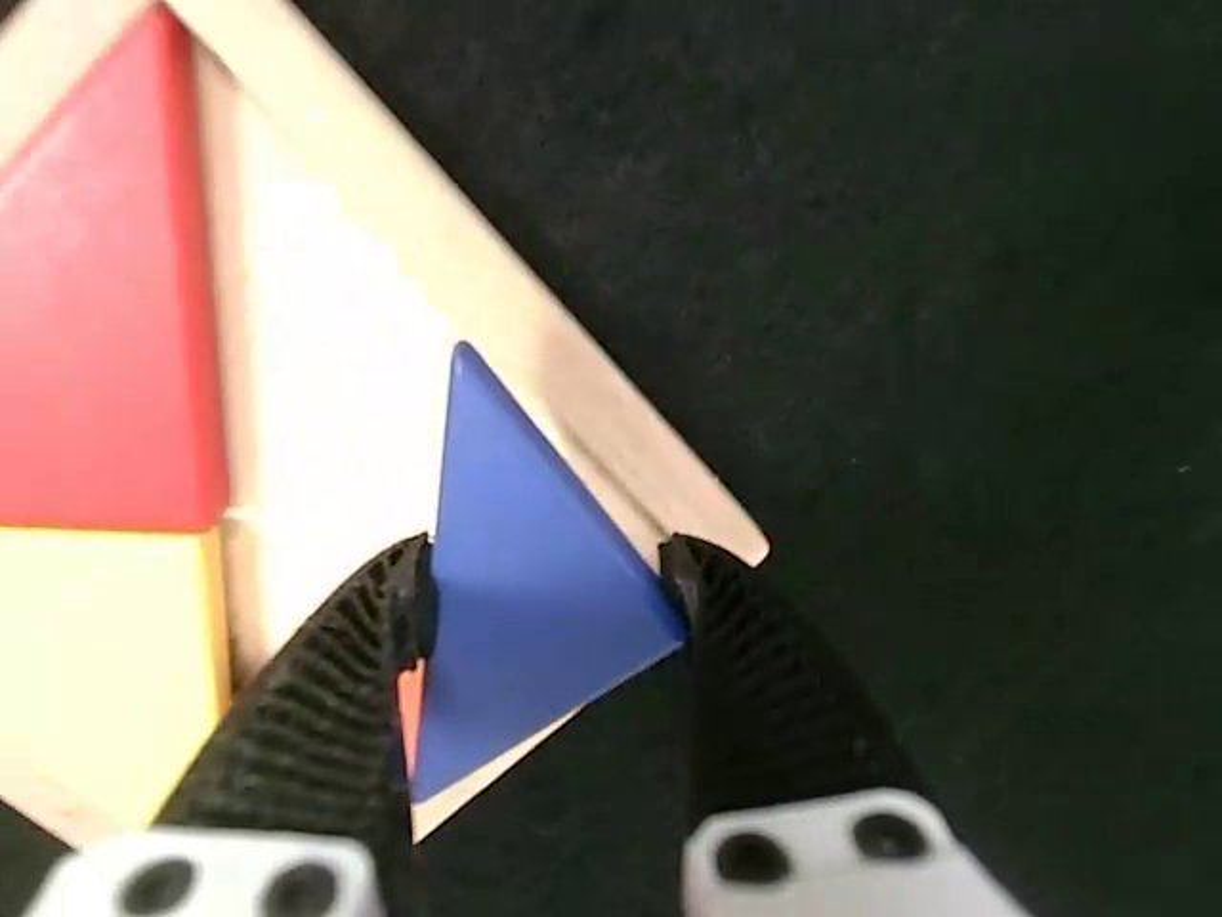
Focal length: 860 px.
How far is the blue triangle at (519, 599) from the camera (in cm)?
12.3
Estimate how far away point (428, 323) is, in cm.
13.3
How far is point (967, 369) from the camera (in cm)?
14.2
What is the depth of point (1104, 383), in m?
0.145
